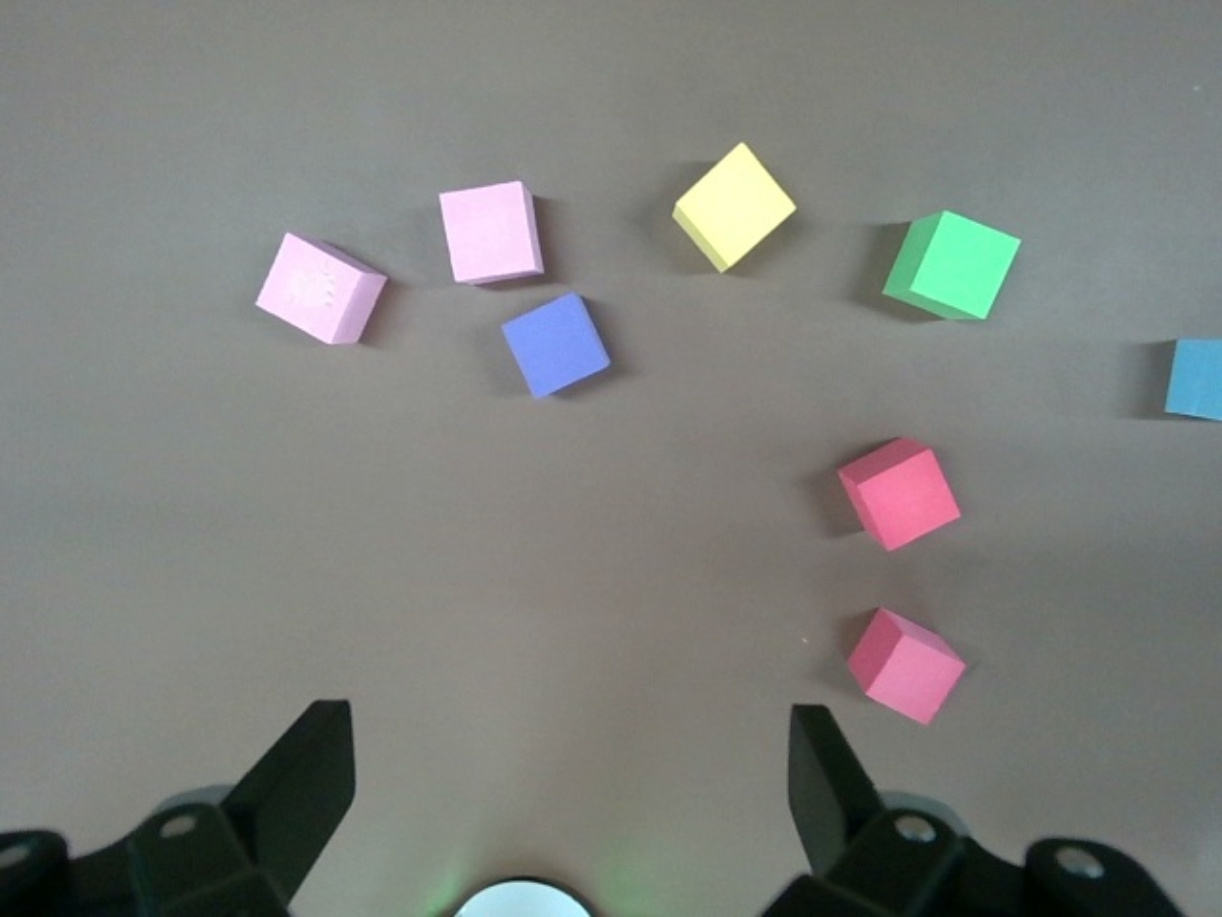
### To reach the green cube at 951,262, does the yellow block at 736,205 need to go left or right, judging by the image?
Right

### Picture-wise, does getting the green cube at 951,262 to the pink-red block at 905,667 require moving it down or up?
Down

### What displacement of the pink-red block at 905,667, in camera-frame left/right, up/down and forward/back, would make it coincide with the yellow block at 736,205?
14.7 cm left, 34.8 cm up and 6.3 cm back

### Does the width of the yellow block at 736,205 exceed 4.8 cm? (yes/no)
Yes

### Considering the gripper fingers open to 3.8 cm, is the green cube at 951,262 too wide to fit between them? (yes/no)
Yes

